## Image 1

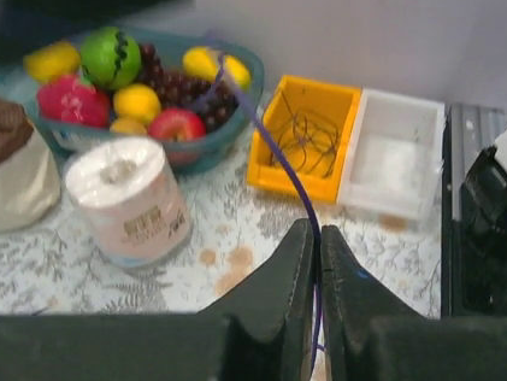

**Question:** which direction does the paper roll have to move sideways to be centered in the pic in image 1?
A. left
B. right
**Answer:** B.

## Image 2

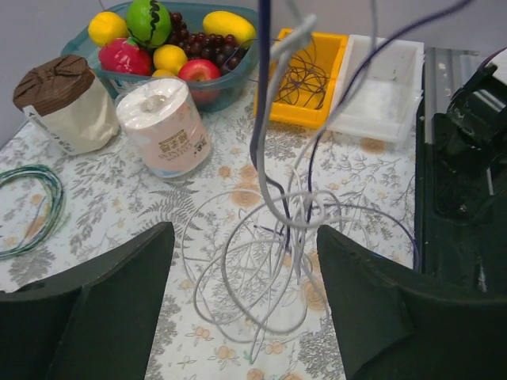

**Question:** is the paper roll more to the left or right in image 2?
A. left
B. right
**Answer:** A.

